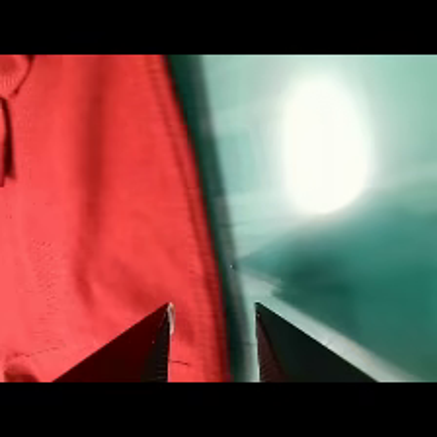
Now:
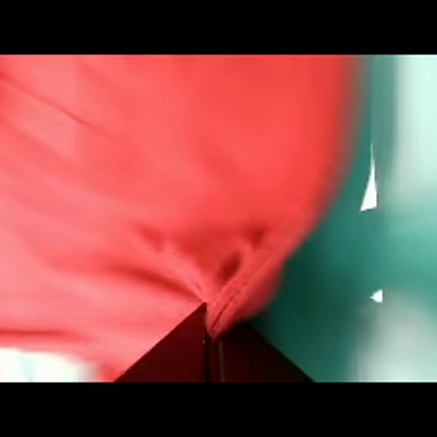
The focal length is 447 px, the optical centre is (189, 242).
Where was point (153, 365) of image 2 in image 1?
on the gripper
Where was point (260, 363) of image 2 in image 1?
on the gripper
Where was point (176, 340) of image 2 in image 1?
on the gripper
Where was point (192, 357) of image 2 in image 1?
on the gripper
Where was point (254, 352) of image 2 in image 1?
on the gripper
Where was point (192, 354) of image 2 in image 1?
on the gripper
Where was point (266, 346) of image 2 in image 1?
on the gripper
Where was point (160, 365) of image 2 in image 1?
on the gripper
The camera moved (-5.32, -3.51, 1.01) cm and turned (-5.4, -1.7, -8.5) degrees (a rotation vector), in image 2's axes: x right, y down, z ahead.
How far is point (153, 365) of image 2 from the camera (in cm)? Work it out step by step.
Match in image 1: it moves with the camera, so can't triangulate
Depth by eye ≈ 13.5 cm
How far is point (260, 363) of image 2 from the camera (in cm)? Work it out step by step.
Match in image 1: it moves with the camera, so can't triangulate
Depth by eye ≈ 13.5 cm
